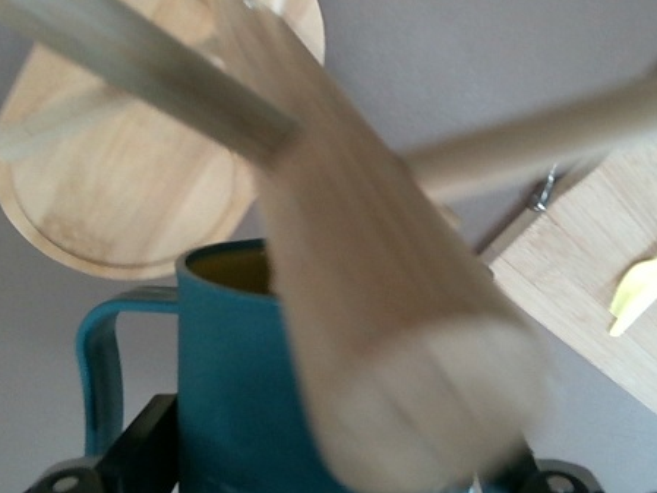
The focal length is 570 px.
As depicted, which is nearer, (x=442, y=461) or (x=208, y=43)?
(x=442, y=461)

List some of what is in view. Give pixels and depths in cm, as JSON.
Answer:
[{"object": "cup", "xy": [236, 424], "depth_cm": 11.6}]

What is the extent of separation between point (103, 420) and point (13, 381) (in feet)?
0.932

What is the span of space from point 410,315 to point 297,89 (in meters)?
0.074

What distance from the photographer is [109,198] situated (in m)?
0.331

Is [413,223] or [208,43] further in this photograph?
[208,43]

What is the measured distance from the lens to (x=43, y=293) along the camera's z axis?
1.192 ft

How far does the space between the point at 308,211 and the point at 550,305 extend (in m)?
0.416

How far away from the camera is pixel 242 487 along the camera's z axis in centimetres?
11.8

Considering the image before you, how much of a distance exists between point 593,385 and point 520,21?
374 mm

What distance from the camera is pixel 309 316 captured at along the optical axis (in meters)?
0.066

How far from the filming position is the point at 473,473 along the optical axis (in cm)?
6.2

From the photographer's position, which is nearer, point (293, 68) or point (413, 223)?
point (413, 223)

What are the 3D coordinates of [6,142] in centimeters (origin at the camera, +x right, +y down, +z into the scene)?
(-16.9, -5.5, 30.6)

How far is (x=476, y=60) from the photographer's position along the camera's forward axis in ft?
1.129

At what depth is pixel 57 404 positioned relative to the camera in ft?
1.350

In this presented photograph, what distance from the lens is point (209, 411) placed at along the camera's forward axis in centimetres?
12.0

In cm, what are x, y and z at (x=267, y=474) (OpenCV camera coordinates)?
(-1.2, 4.5, 11.5)
